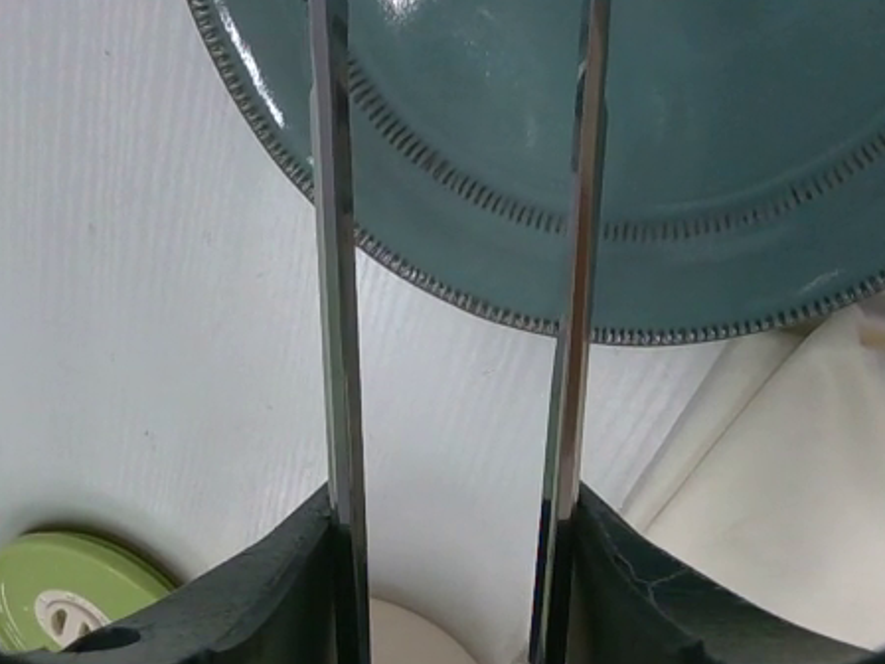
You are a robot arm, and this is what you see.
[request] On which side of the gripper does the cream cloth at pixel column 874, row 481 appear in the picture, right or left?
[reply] Right.
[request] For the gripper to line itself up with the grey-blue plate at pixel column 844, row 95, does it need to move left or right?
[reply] Right.
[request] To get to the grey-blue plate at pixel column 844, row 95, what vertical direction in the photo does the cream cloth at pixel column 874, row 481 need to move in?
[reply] Up.
